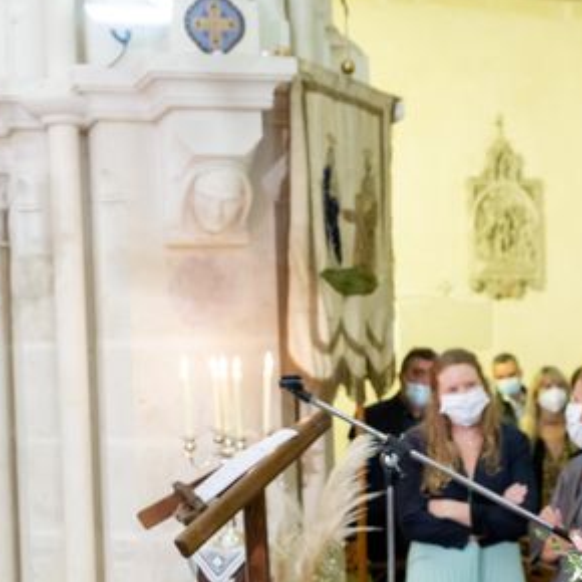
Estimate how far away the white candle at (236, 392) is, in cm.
432.4
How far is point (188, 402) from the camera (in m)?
4.398
